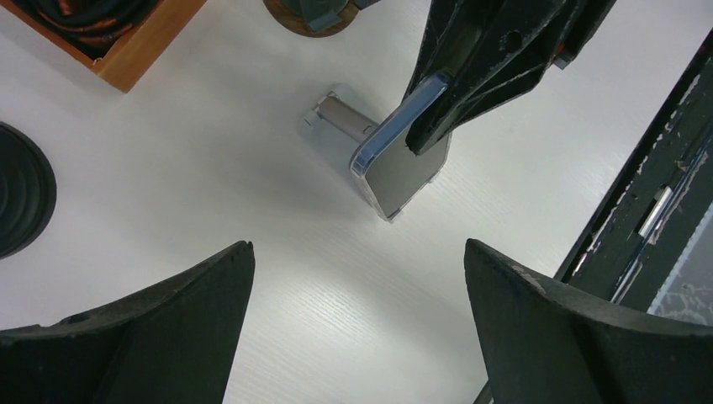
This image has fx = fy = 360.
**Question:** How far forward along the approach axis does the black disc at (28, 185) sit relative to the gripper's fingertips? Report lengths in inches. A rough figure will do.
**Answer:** 4 inches.

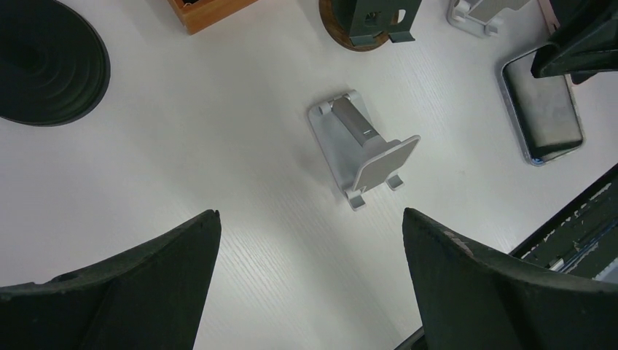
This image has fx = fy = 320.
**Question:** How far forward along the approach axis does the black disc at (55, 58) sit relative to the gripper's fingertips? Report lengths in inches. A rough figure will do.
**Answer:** 7 inches.

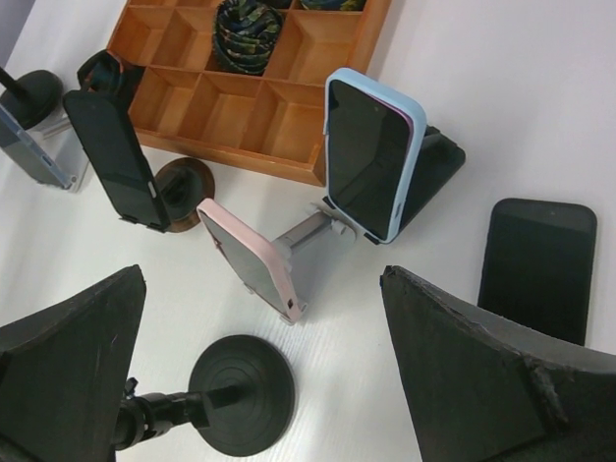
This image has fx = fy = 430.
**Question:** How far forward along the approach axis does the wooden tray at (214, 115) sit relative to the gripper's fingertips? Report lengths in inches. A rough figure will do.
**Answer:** 14 inches.

